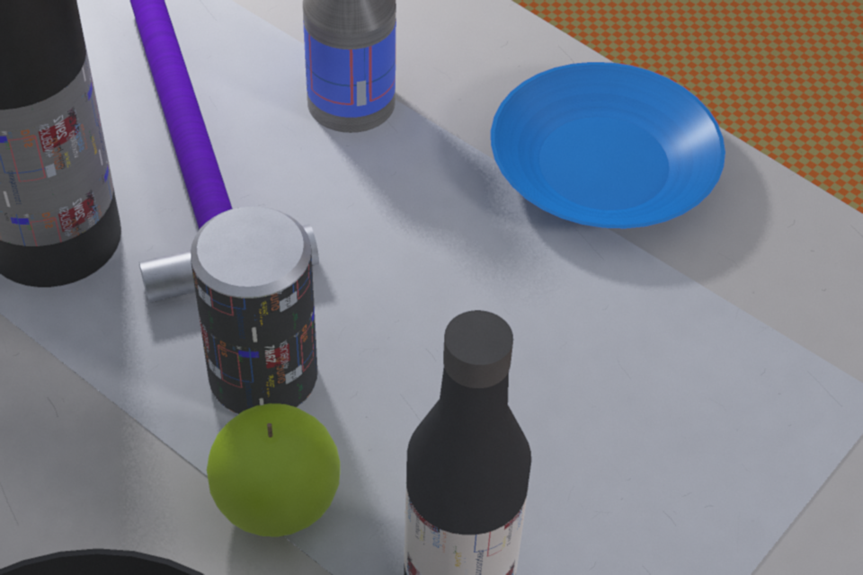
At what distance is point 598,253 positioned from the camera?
995 mm

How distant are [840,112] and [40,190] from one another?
1353 mm

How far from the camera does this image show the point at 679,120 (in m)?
1.06

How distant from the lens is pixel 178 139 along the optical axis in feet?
3.35

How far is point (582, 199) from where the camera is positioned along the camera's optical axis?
102.0 centimetres

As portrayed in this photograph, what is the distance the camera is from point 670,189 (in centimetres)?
102.4

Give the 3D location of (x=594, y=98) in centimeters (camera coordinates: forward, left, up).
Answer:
(107.4, -11.5, 13.4)

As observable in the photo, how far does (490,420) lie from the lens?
26.79 inches

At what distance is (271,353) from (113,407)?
0.12 metres

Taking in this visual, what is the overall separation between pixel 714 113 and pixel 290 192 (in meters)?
1.09

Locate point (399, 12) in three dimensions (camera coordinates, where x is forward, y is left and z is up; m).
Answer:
(1.145, 0.024, 0.208)

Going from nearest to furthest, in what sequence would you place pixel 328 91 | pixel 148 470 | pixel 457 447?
1. pixel 457 447
2. pixel 148 470
3. pixel 328 91

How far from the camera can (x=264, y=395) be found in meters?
0.88

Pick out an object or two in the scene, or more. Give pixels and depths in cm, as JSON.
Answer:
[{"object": "plate", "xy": [608, 145], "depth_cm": 105.4}, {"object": "can", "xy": [256, 307], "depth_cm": 82.0}]

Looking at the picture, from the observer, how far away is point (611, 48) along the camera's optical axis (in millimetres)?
2067

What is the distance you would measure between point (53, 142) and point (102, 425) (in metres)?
0.17

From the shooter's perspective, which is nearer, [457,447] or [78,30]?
[457,447]

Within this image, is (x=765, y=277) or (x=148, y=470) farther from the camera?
(x=765, y=277)
